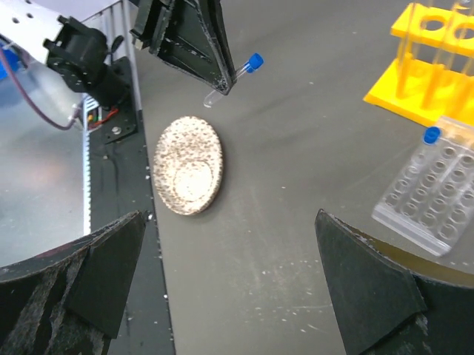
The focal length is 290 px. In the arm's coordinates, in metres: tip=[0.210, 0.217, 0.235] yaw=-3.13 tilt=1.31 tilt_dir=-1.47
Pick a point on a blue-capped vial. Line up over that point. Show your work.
Blue-capped vial: pixel (432, 134)
Spot straight below the gripper: (288, 270)
Error right in the image: about 0.152 m
Error up in the image: about 0.103 m
Image right, in the arm's axes = (cos(yaw), sin(yaw)) = (cos(-3.13), sin(-3.13)) = (-1.000, -0.012)
Image up, in the arm's axes = (-sin(yaw), cos(yaw)) = (0.012, -1.000)
Move = error right * image right + error up * image up = 0.152 * (-1.000, -0.012) + 0.103 * (0.012, -1.000) = (-0.151, -0.105) m
Goal = tip + move = (0.210, 0.217) + (-0.151, -0.105) = (0.059, 0.112) m
Length of the move = sqrt((-0.151)^2 + (-0.105)^2) = 0.184 m
Lined up before the move (within 0.02 m)? 0.184 >= 0.02, so no
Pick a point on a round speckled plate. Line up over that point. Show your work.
Round speckled plate: pixel (188, 155)
Spot straight below the gripper: (288, 270)
Error right in the image: about -0.140 m
Error up in the image: about 0.176 m
Image right, in the arm's axes = (cos(yaw), sin(yaw)) = (cos(-3.13), sin(-3.13)) = (-1.000, -0.012)
Image up, in the arm's axes = (-sin(yaw), cos(yaw)) = (0.012, -1.000)
Move = error right * image right + error up * image up = -0.140 * (-1.000, -0.012) + 0.176 * (0.012, -1.000) = (0.142, -0.174) m
Goal = tip + move = (0.210, 0.217) + (0.142, -0.174) = (0.352, 0.043) m
Length of the move = sqrt(0.142^2 + (-0.174)^2) = 0.225 m
Lined up before the move (within 0.02 m)? 0.225 >= 0.02, so no
